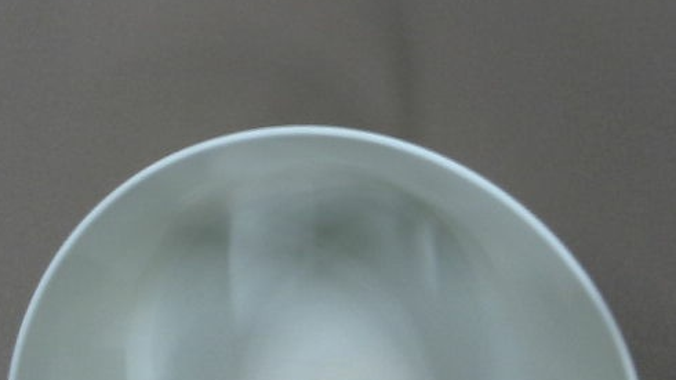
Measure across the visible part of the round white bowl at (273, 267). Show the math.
Real size ~ 13.0 cm
Opposite edges: (42, 280), (589, 280)
Size in pixels = 589 - 42 = 547 px
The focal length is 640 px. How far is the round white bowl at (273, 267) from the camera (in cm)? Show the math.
Depth = focal length * real size / size in pixels = 640 * 13.0 / 547 = 15.2 cm
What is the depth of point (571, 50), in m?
0.158
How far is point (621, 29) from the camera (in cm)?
15.7
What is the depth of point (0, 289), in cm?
17.6
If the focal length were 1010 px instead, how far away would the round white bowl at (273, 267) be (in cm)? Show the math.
Depth = focal length * real size / size in pixels = 1010 * 13.0 / 547 = 24.0 cm
